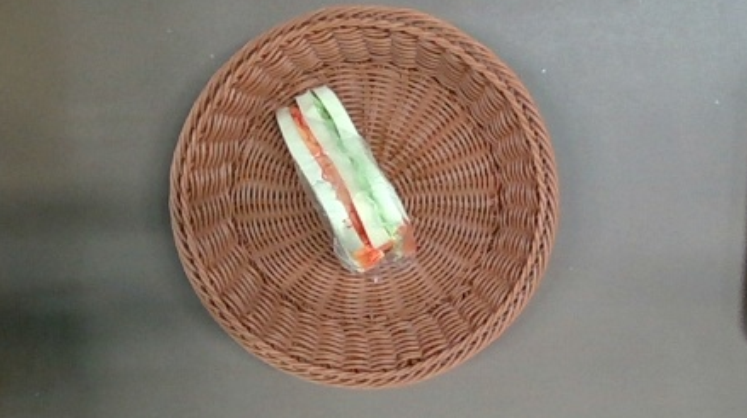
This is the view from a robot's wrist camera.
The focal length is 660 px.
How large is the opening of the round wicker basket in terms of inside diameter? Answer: 27.5 cm
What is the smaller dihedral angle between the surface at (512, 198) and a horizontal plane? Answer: 58°
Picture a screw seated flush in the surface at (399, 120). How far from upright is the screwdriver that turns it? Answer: 5°
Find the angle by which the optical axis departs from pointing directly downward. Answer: 10°
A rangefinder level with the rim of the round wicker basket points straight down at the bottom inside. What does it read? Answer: 4.2 cm
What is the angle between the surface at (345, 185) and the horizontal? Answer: 40°
